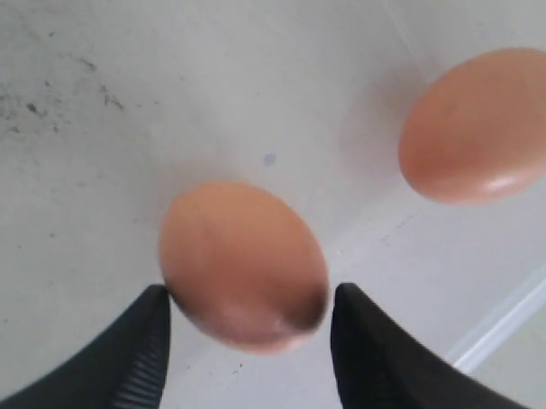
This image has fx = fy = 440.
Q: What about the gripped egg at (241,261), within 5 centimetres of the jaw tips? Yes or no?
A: Yes.
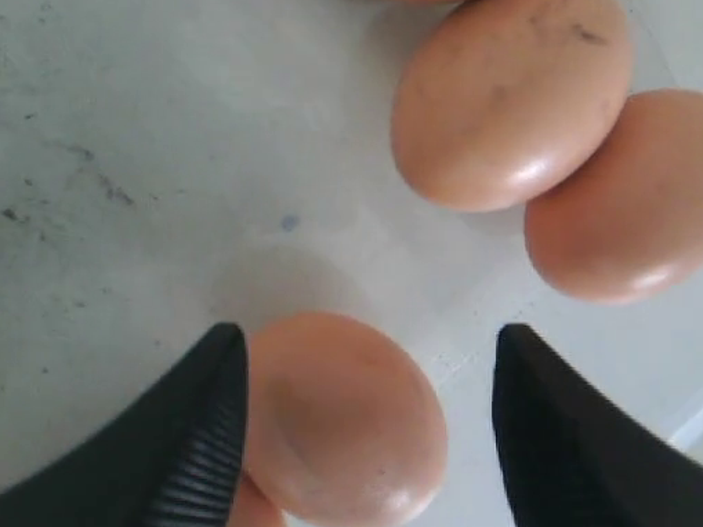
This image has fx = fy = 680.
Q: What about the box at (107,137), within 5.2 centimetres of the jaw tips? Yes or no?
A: No.
